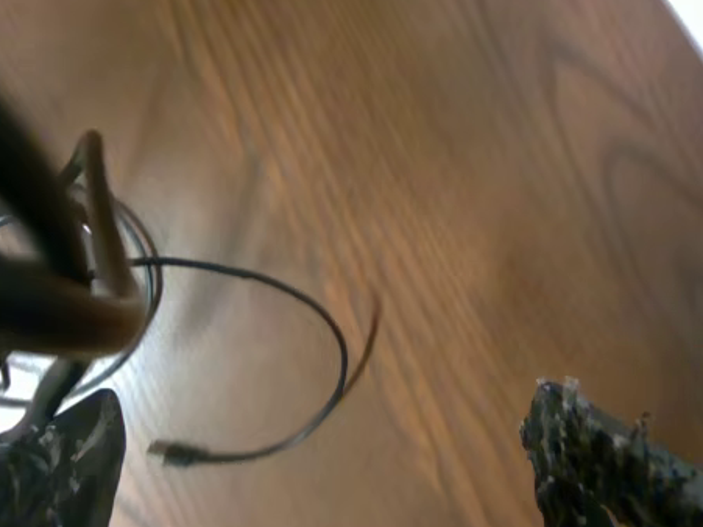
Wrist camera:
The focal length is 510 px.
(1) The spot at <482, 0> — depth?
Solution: 39.2 cm
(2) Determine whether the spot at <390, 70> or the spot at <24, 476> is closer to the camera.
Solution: The spot at <24, 476>
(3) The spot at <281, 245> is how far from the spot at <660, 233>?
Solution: 28.5 cm
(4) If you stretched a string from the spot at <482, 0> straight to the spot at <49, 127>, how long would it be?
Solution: 33.9 cm
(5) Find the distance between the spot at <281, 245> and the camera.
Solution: 36.3 cm
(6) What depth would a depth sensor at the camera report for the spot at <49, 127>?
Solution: 34.9 cm
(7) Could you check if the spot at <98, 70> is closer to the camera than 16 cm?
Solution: No
